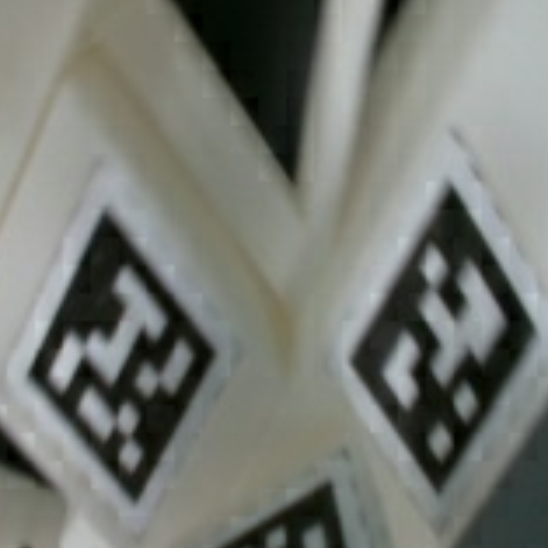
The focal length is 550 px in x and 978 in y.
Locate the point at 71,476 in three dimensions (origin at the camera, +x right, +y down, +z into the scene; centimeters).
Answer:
(-3.0, 1.7, 7.9)

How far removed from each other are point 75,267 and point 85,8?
0.75 inches

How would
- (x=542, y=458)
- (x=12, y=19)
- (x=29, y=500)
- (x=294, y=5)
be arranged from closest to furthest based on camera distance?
(x=12, y=19) → (x=294, y=5) → (x=29, y=500) → (x=542, y=458)

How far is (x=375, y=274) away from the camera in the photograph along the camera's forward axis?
0.256 feet

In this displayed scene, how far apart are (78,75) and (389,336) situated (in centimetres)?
4.7

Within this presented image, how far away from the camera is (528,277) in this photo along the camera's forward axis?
0.264 feet

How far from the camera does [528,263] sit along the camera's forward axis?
8.0 cm

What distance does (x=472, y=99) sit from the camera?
75 mm

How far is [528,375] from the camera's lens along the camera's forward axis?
0.083 m

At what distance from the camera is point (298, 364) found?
80 millimetres

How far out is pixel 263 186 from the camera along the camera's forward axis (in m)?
0.082

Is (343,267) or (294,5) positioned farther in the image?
(294,5)

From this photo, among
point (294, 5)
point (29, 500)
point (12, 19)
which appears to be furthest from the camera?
point (29, 500)

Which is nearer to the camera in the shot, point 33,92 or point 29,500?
point 33,92

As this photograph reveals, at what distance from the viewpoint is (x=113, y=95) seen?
7.4 cm

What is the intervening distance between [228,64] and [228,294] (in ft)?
0.300

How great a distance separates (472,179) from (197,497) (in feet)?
0.153

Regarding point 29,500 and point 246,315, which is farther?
point 29,500

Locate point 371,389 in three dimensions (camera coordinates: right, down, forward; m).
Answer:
(0.014, 0.010, 0.081)

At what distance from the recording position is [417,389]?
3.24 inches

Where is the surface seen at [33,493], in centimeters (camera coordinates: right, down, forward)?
(-8.3, 4.3, 18.4)
